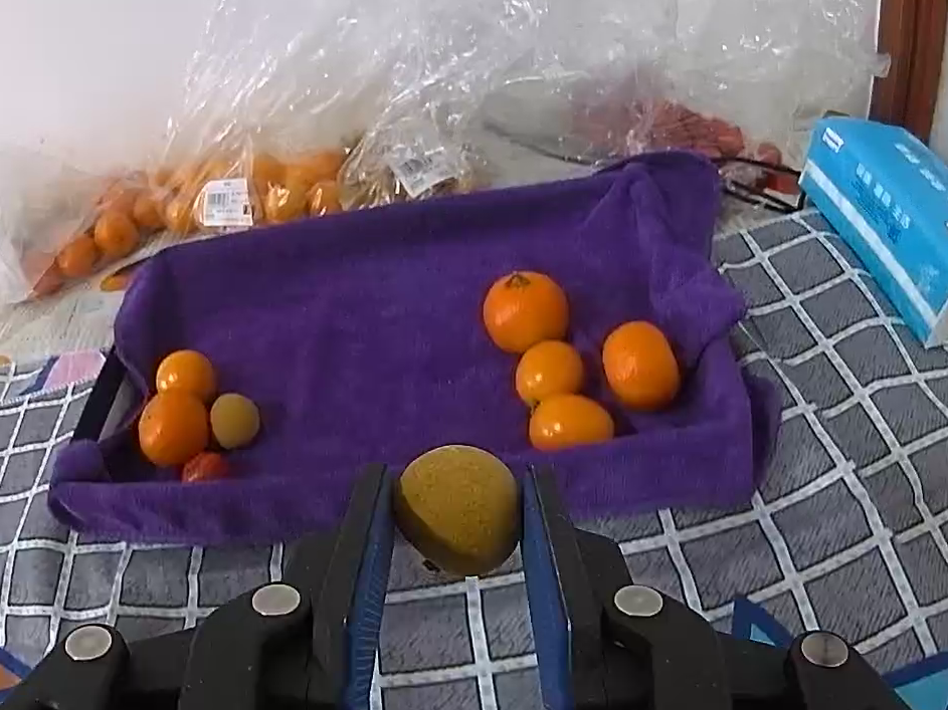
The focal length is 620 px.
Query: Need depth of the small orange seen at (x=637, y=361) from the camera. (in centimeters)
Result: The small orange seen at (x=637, y=361) sits about 26.1 centimeters away.
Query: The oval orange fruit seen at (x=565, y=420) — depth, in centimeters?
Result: I'd say 25.4 centimeters.
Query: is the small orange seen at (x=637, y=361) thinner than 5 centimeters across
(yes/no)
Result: yes
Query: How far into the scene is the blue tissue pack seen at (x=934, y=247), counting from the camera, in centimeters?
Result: Close to 24.9 centimeters.
